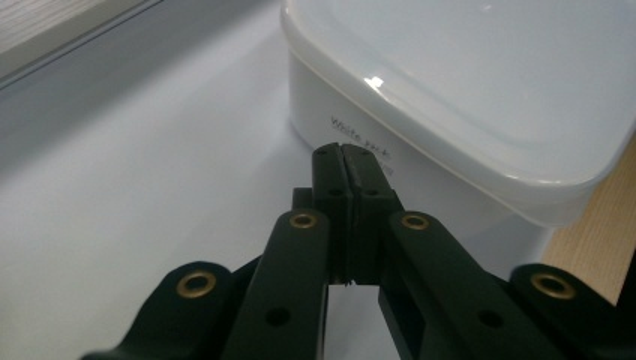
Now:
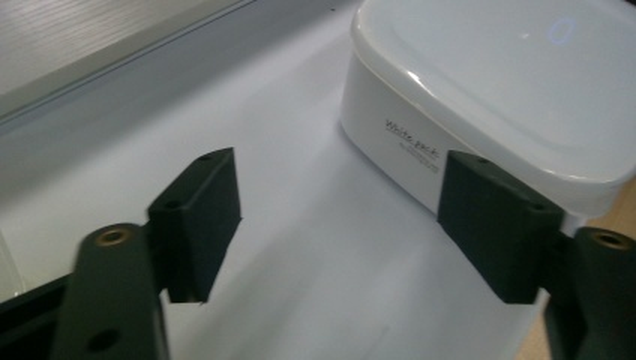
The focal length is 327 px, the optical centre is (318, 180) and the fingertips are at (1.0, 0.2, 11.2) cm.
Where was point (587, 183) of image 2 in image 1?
[556, 187]
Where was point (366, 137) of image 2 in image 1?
[316, 135]
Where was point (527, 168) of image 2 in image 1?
[483, 173]
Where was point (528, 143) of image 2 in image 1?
[488, 141]
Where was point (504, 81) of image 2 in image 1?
[463, 66]
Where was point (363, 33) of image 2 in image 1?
[294, 21]
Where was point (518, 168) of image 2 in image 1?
[472, 173]
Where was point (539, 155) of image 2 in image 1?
[500, 155]
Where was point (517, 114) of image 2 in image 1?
[476, 105]
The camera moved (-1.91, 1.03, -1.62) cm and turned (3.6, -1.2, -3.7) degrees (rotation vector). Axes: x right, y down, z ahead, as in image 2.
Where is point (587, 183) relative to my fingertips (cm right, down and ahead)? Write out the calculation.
Match in image 1: (556, 187)
Lens distortion: small
Corrected for the turn = (556, 187) rotated by (-3.6, 1.2, 3.7) degrees = (566, 224)
Disparity in y = 224 − 183 = 41 px
Pixels from centre = 224 − 180 = 44 px
Depth = (focal length × move down − pixels from centre × move ahead) / disparity = (327 × 1.03 − 44 × (-1.62)) / 41 = (336.81 − (-71.28)) / 41 = 408.09 / 41 = 10.0 cm
Right of the camera = (x − centre x) × depth / focal length = (587 − 318) × 10.0 / 327 = 8.2 cm
Down from the camera = (y − centre y) × depth / focal length = (183 − 180) × 10.0 / 327 = 0.1 cm
From the fingertips = (right, down, depth) − fingertips = (8.2, 0.1, 10.0) − (1.0, 0.2, 11.2) = (7.2, -0.1, -1.2) cm
Between the fingers? no
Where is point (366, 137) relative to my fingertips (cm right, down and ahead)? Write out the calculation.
Match in image 1: (316, 135)
Lens distortion: small
Corrected for the turn = (316, 135) rotated by (-3.6, 1.2, 3.7) degrees = (325, 156)
Disparity in x = 325 − 366 = -41 px
Pixels from centre = 325 − 318 = 7 px
Depth = (focal length × move right − pixels from centre × move ahead) / disparity = (327 × (-1.91) − 7 × (-1.62)) / (-41) = (-624.57 − (-11.34)) / (-41) = -613.23 / (-41) = 15.0 cm
Right of the camera = (x − centre x) × depth / focal length = (366 − 318) × 15.0 / 327 = 2.2 cm
Down from the camera = (y − centre y) × depth / focal length = (137 − 180) × 15.0 / 327 = -2.0 cm
From the fingertips = (right, down, depth) − fingertips = (2.2, -2.0, 15.0) − (1.0, 0.2, 11.2) = (1.2, -2.2, 3.8) cm
Between the fingers? no
